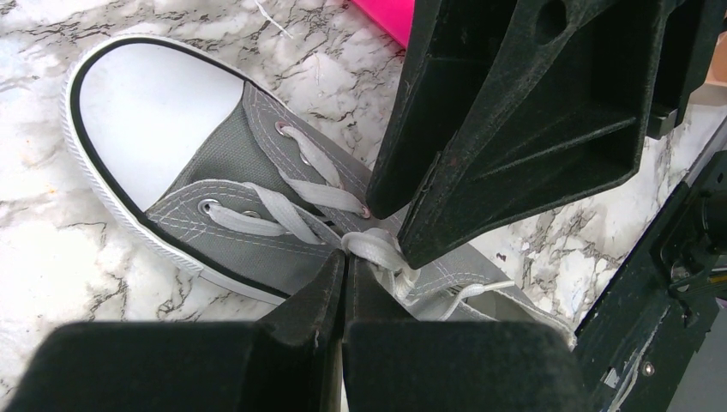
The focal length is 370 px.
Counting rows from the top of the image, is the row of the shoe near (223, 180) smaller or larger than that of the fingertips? The row number is smaller for the shoe near (223, 180).
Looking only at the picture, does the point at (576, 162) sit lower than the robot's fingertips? No.
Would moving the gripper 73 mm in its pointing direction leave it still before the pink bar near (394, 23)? Yes
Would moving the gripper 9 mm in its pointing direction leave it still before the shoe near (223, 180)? Yes
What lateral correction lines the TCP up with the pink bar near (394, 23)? I'd say 0.026 m right.
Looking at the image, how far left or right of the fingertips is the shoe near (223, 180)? Around 0.049 m left.
